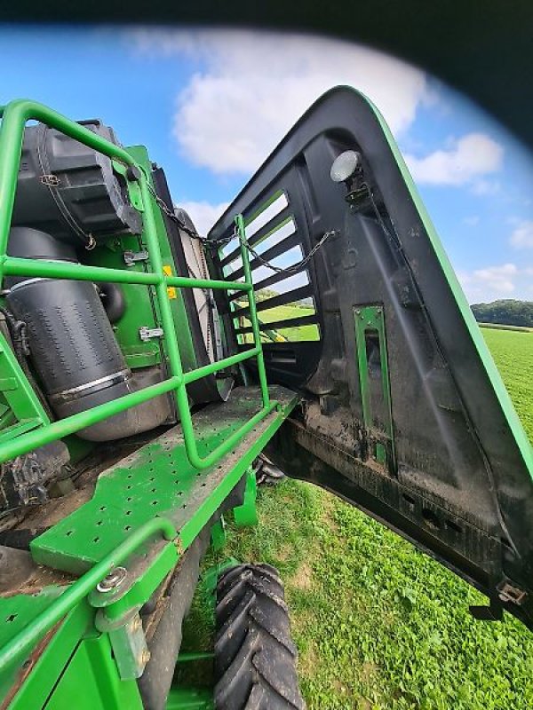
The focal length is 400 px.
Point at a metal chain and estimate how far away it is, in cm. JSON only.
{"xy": [245, 241], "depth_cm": 164.0}
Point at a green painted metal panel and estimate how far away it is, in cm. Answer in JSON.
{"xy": [163, 485], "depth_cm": 114.6}
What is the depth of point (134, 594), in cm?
78.4
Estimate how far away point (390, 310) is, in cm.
122.0
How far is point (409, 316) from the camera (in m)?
1.180
